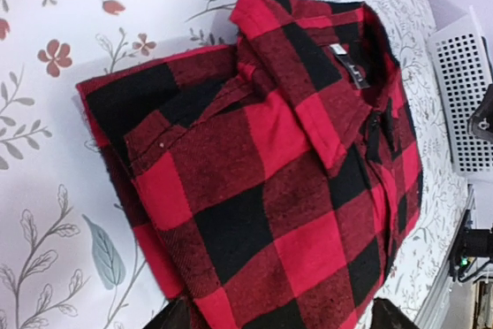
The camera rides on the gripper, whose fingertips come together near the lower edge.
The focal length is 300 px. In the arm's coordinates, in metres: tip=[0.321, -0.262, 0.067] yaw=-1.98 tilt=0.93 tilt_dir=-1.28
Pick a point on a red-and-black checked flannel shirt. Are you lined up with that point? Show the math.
Red-and-black checked flannel shirt: at (265, 174)
Where the gripper would land if lowered straight down: (212, 285)
Gap right in the image ≈ 0.025 m
Gap up in the image ≈ 0.050 m
Image right, in the arm's axes = (cos(yaw), sin(yaw)) = (cos(-1.98), sin(-1.98)) = (-0.398, -0.917)
Image up, in the arm's axes = (-sin(yaw), cos(yaw)) = (0.917, -0.398)
Move = gap right × image right + gap up × image up = 0.025 × (-0.398, -0.917) + 0.050 × (0.917, -0.398) = (0.036, -0.043) m
New position = tip + move = (0.321, -0.262) + (0.036, -0.043) = (0.357, -0.305) m
Distance to move = √(0.036² + (-0.043)²) = 0.056 m
Lined up (within 0.02 m)? 0.056 ≥ 0.02, so no
